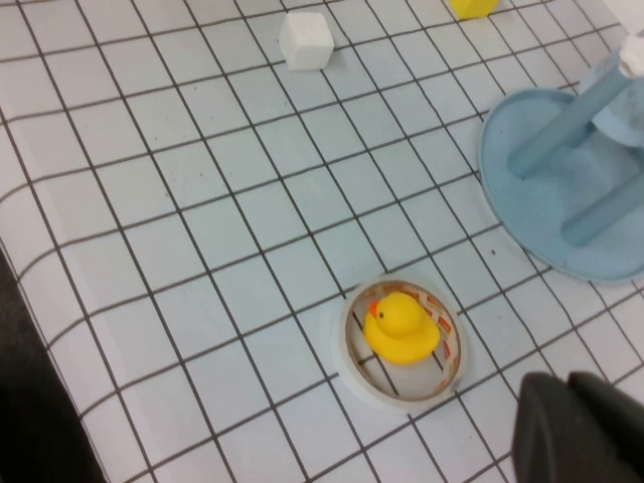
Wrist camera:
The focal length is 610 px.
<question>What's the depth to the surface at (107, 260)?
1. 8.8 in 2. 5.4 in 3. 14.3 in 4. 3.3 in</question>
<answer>3</answer>
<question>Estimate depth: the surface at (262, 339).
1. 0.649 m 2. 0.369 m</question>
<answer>2</answer>
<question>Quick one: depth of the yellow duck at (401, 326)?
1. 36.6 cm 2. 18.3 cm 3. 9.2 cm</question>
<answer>1</answer>
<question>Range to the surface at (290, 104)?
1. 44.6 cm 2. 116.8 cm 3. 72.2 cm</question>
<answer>1</answer>
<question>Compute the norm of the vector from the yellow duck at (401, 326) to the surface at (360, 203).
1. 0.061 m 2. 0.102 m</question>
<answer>2</answer>
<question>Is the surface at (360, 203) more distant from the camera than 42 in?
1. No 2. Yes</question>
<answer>1</answer>
